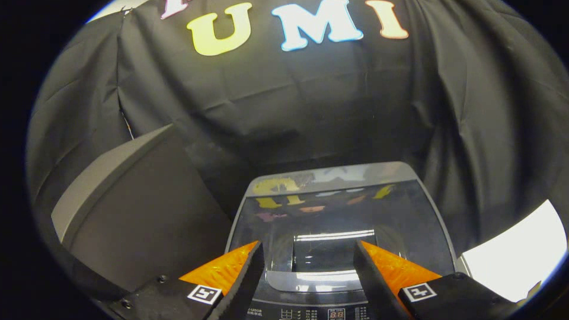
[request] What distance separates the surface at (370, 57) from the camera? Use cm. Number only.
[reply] 67.3
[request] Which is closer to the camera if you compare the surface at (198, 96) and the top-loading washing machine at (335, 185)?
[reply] top-loading washing machine at (335, 185)
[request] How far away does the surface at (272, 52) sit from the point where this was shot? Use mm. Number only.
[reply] 715
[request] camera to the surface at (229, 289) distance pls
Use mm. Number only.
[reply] 77
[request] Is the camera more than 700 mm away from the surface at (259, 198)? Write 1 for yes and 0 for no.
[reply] 0
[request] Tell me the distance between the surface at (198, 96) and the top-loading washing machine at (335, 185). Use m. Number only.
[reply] 0.776
